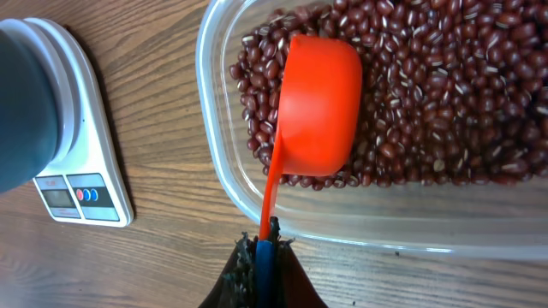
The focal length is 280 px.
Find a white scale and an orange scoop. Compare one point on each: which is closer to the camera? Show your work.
White scale: pixel (79, 183), depth: about 29.4 cm
Orange scoop: pixel (318, 108), depth: about 10.9 cm
Comparison: 10.9 < 29.4
Closer: orange scoop
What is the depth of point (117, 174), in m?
0.277
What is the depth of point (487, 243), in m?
0.092
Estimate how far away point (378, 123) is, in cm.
14.0
